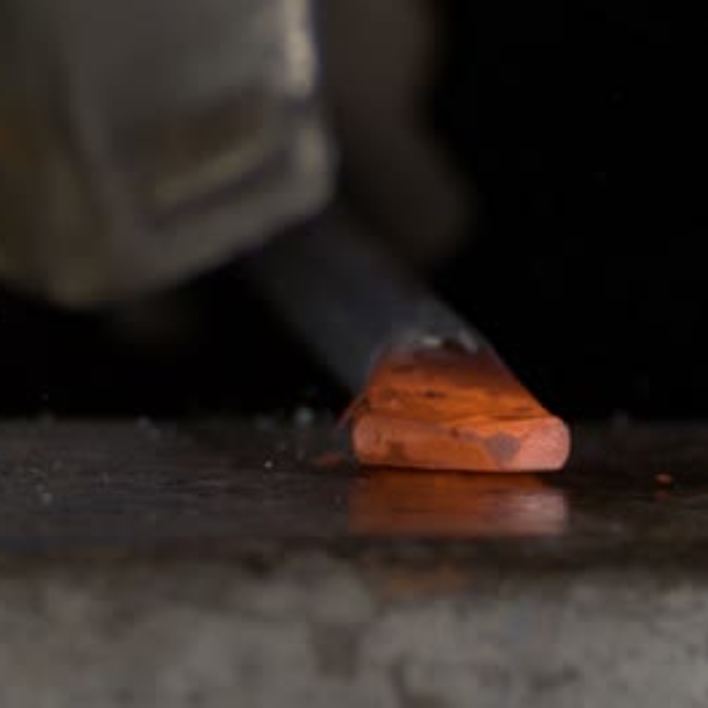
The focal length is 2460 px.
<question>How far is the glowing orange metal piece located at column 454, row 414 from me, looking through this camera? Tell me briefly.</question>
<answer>It's roughly 12.1 in from the lens.</answer>
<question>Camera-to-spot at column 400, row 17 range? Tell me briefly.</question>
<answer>I'd estimate 16.3 in.</answer>
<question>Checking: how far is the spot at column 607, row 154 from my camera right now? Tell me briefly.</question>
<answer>16.5 in from the camera.</answer>
